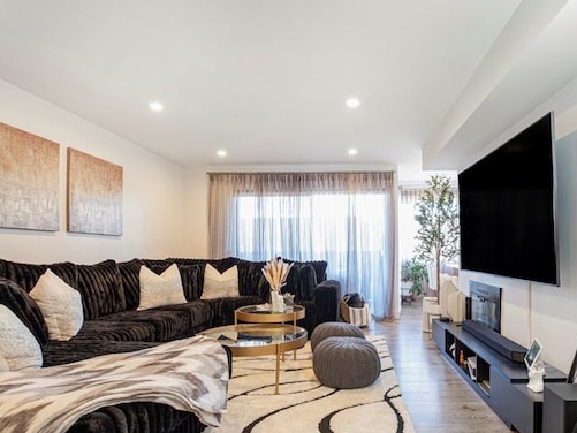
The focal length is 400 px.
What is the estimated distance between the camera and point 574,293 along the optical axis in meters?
2.36

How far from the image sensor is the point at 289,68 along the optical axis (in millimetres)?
2955

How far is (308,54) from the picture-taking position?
2736 mm

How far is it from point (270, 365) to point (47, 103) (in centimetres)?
310

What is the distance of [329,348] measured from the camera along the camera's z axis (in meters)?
3.11

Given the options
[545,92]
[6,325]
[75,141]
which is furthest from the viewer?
[75,141]

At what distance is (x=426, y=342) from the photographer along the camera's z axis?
4.53 metres

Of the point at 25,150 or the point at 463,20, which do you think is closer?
the point at 463,20

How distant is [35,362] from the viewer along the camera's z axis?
2.09m

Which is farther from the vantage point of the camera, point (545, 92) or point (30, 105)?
point (30, 105)

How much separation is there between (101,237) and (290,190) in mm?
2862

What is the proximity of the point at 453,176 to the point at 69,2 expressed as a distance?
6766 mm

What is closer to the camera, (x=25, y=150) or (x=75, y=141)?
(x=25, y=150)

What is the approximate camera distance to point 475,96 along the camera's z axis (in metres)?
2.97

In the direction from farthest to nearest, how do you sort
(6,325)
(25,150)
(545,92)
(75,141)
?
(75,141) → (25,150) → (545,92) → (6,325)

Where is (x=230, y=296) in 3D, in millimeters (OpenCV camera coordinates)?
(-715, 1003, 5016)

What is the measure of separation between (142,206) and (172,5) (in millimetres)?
3520

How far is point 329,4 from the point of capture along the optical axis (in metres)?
2.18

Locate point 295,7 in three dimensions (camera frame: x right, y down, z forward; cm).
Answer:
(4, -114, 222)

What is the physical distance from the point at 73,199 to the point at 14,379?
8.08 feet

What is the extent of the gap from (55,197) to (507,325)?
415 cm

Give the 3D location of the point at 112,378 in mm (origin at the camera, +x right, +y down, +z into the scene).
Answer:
(-804, 742, 1851)

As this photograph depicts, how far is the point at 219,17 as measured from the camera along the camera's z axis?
7.66 feet
